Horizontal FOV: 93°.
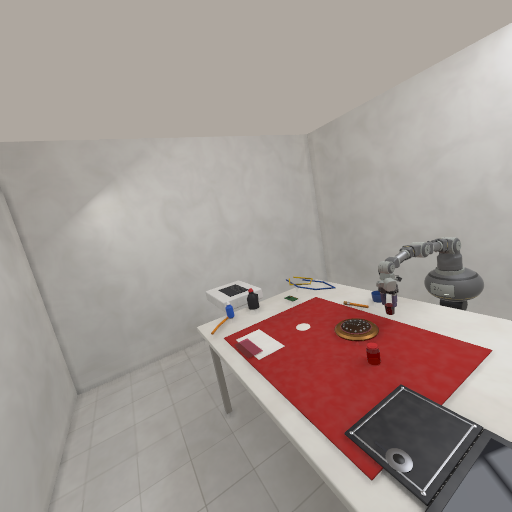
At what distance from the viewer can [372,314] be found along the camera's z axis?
62.57 inches

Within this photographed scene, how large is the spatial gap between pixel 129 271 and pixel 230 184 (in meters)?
1.686

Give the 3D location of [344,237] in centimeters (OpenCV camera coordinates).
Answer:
(138.0, -28.9, 378.8)

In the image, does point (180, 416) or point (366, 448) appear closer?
point (366, 448)

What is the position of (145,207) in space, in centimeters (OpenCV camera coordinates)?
(-128.6, -56.4, 282.6)

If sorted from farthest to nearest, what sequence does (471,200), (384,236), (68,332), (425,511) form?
(384,236) > (68,332) > (471,200) > (425,511)

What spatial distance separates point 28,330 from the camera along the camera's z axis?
195.0cm

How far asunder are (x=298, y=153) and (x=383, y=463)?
3867 mm

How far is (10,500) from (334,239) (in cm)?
402.6

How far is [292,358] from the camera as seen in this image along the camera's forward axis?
129.6cm

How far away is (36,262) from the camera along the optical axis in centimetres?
238.3

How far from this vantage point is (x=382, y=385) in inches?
39.67

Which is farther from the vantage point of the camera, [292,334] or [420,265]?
[420,265]

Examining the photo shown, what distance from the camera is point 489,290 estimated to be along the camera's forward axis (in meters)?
2.409

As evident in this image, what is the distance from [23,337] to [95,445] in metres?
1.017

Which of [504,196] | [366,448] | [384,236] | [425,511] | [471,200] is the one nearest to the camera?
[425,511]

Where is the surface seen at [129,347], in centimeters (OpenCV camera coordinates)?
(-148.1, 107.1, 284.2)

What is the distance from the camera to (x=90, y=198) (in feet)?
8.405

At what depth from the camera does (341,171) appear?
3.531 meters

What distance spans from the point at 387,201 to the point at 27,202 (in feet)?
12.850

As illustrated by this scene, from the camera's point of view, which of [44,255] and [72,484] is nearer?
[72,484]

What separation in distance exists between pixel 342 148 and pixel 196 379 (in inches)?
136.19

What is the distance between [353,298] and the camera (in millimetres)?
1899
